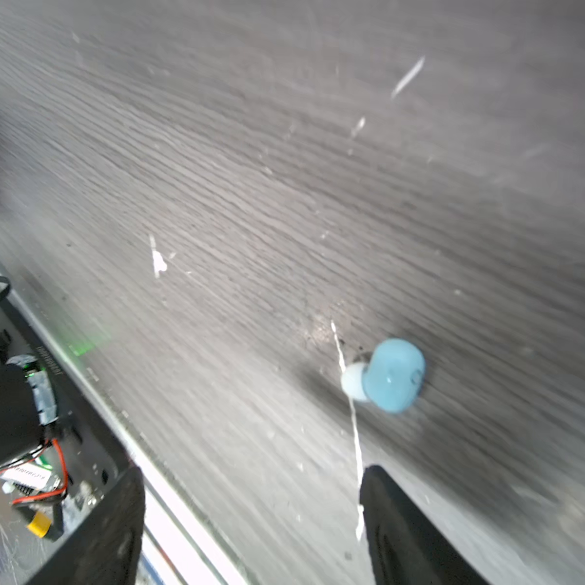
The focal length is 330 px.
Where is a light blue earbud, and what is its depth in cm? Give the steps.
Location: (385, 380)
Edge pixels: (373, 402), (397, 338)
Size in the image = √((397 - 373)² + (402 - 338)²) = 68 px
True size ≈ 2.0 cm
Depth = focal length · true size / size in the image = 330 · 2.0 / 68 = 9.7 cm
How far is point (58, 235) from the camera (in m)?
0.23
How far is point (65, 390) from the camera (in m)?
0.23
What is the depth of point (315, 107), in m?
0.11
